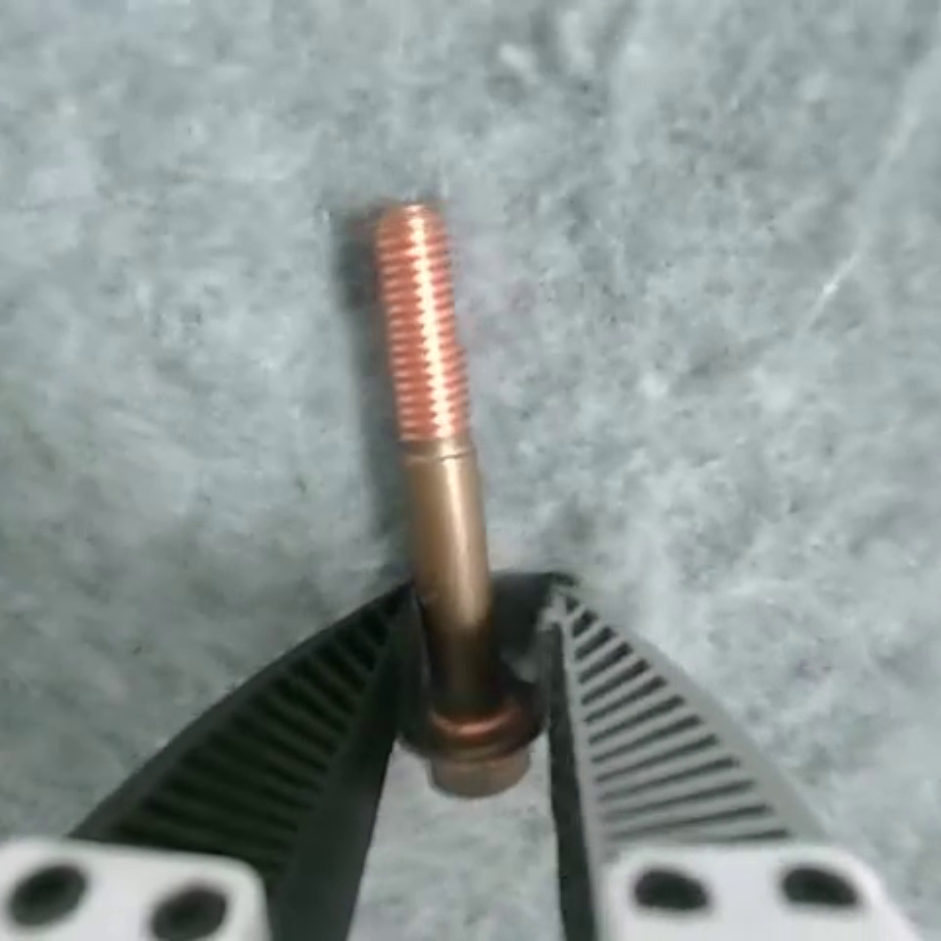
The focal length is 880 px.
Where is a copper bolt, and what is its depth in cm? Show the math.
Pixel: (479, 724)
Opposite edges: (421, 207), (484, 793)
Size in pixels = sqrt((484 - 421)^2 + (793 - 207)^2) = 589 px
Actual size: about 6.8 cm
Depth = focal length * actual size / size in pixels = 880 * 6.8 / 589 = 10.2 cm
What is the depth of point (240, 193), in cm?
9.3
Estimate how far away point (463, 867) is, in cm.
12.4
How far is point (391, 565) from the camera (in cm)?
10.7
